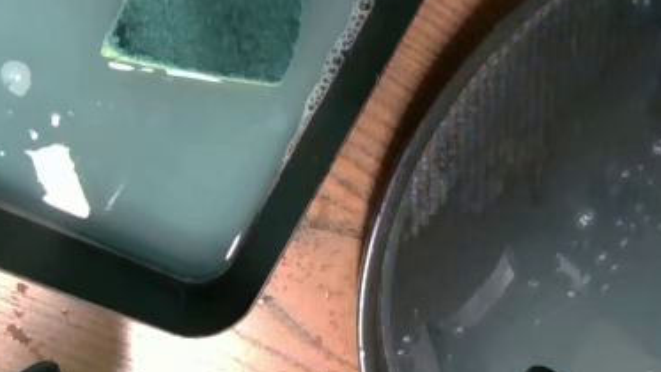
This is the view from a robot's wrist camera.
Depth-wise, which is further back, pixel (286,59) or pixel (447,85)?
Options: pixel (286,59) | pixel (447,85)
pixel (447,85)
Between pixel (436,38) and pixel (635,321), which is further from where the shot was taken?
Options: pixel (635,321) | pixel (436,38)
pixel (635,321)
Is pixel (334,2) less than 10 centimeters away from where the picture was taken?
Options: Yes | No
No
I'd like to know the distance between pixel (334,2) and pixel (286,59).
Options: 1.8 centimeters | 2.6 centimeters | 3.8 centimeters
3.8 centimeters
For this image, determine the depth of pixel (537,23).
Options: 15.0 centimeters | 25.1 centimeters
25.1 centimeters
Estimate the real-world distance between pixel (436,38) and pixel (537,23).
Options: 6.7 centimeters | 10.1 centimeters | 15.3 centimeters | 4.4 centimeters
4.4 centimeters
